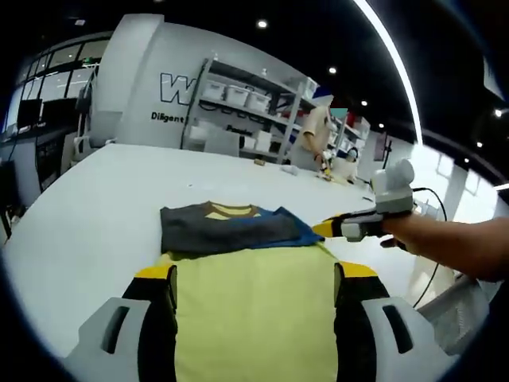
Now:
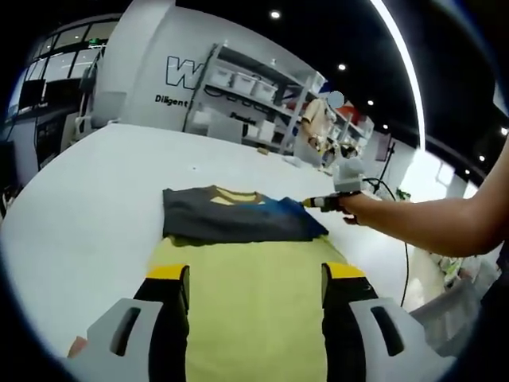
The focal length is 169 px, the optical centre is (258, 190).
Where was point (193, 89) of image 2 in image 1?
[188, 105]
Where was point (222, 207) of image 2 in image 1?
[217, 222]
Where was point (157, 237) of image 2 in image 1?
[155, 253]
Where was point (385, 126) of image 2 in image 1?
[381, 125]
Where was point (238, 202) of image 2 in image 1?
[234, 216]
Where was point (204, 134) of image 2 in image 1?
[201, 150]
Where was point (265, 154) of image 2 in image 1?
[261, 165]
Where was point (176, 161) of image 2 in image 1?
[173, 179]
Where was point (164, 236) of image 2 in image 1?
[162, 252]
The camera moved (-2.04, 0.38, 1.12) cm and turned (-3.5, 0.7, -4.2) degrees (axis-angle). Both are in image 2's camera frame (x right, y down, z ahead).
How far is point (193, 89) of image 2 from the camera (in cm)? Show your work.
Same point in image 1: (188, 105)
Lens distortion: too large to triangulate
Depth ≈ 208.2 cm
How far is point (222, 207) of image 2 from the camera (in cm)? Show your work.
Same point in image 1: (217, 222)
Lens distortion: small
Corrected for the turn = (217, 222) rotated by (3.5, -0.7, 4.2) degrees = (213, 208)
Shift in x = 213 - 222 = -9 px, too small to triangulate
Depth ≈ 33.4 cm
